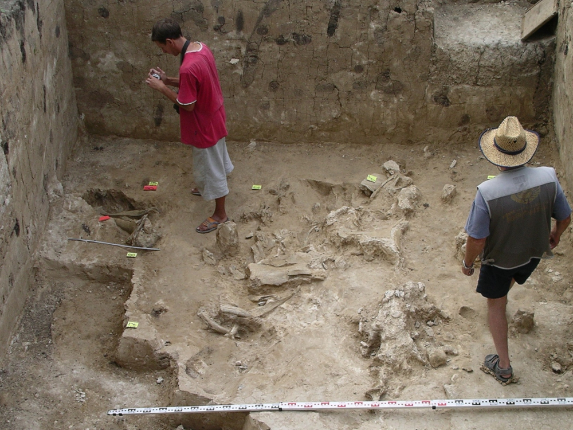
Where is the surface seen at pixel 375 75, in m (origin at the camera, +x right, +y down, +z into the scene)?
(0.72, -1.13, 5.37)

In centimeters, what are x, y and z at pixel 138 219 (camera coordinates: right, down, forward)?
(-111, 3, 501)

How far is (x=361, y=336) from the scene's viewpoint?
3721mm

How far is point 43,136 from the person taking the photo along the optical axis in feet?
15.4

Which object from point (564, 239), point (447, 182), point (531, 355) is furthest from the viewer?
point (447, 182)

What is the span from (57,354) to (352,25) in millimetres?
3216

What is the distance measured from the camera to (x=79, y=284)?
4472 mm

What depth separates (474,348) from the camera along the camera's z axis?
3628mm

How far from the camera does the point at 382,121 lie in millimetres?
5566

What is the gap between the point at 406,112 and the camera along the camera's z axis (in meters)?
5.50

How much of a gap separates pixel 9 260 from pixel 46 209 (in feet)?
2.62

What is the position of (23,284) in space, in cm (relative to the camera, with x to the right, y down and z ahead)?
(-166, 44, 420)

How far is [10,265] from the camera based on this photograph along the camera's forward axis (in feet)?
13.0

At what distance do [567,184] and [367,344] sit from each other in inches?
80.2

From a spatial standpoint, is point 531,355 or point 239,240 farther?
point 239,240

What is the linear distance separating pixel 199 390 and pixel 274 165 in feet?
7.80

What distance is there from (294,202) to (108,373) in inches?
75.9

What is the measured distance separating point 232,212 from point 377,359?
6.29 feet

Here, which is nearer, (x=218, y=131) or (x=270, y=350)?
(x=270, y=350)

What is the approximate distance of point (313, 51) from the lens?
530 cm

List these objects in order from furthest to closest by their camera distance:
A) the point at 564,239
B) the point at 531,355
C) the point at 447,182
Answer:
the point at 447,182 > the point at 564,239 > the point at 531,355

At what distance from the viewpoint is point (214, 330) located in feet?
13.3
